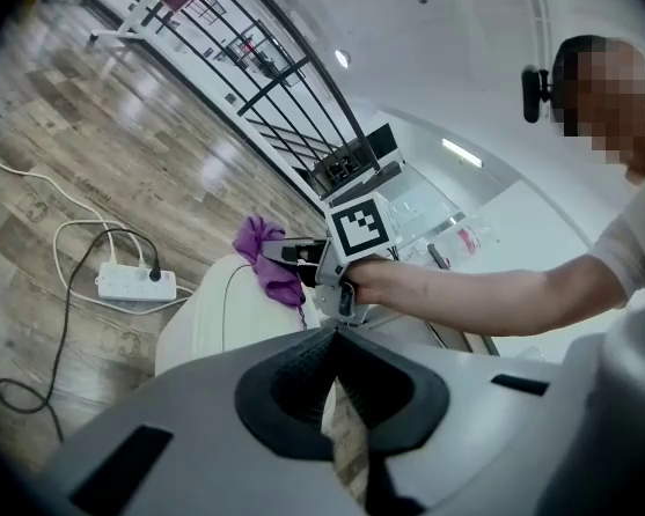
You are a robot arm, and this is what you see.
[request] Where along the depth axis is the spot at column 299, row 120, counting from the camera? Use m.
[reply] about 2.375 m
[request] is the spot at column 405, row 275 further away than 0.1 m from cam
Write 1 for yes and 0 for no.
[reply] 1
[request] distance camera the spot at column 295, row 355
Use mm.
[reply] about 75 mm
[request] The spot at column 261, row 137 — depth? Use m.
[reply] about 1.557 m
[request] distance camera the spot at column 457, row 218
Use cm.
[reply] about 306.5 cm
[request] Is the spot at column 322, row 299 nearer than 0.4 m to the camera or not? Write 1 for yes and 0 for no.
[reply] 1
